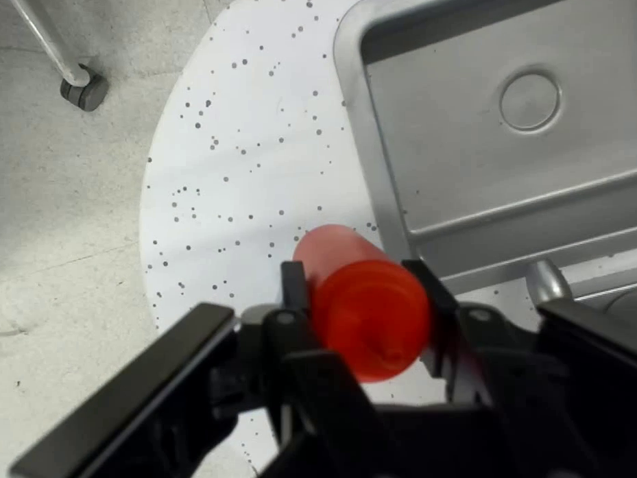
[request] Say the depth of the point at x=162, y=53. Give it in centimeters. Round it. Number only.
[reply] 79
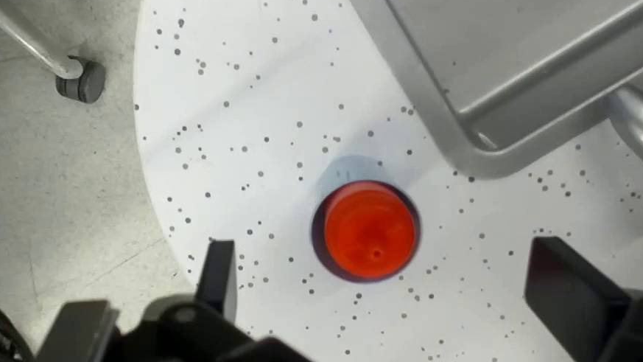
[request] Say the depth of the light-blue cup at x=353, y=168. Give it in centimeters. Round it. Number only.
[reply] 28
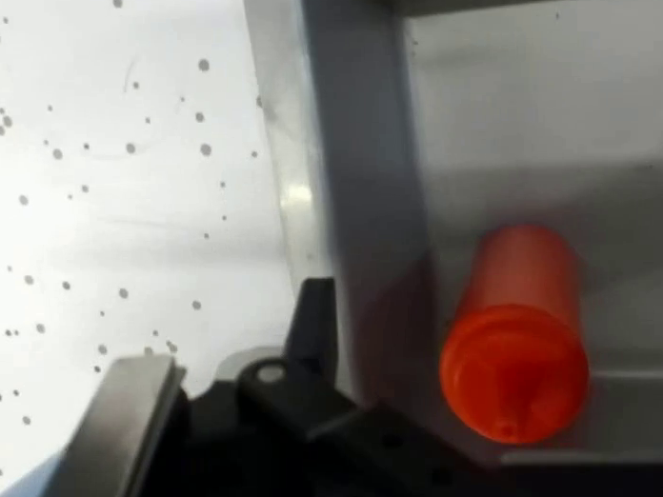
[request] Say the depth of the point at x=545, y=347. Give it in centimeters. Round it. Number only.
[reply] 13
